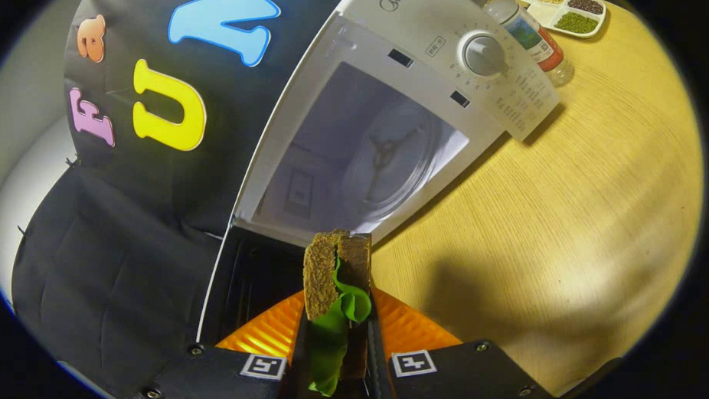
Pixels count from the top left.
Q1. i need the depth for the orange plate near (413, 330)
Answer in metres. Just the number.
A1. 0.092

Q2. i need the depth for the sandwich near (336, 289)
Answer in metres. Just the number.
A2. 0.113

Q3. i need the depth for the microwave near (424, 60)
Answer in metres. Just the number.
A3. 0.148

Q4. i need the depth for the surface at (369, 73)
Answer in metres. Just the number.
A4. 0.175

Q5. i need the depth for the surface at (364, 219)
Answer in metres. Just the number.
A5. 0.370

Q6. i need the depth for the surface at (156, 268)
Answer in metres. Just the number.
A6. 0.713

